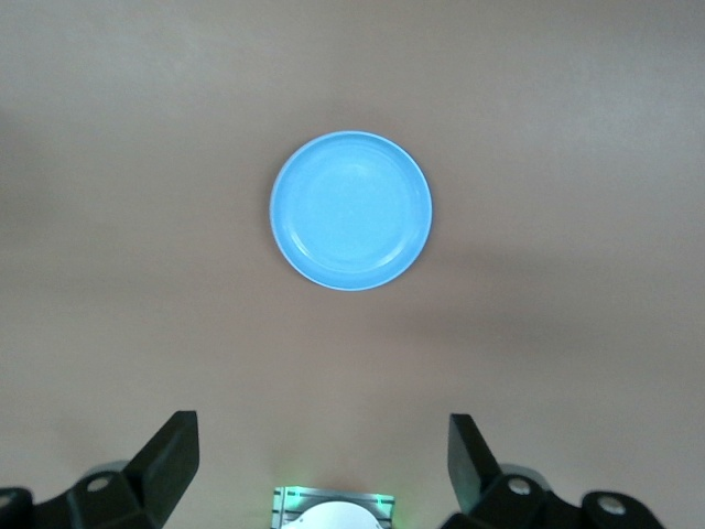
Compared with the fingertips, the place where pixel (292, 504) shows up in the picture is lower.
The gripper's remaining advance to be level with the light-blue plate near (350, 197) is 38.9 cm.
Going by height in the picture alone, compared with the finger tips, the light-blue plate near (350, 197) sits higher.
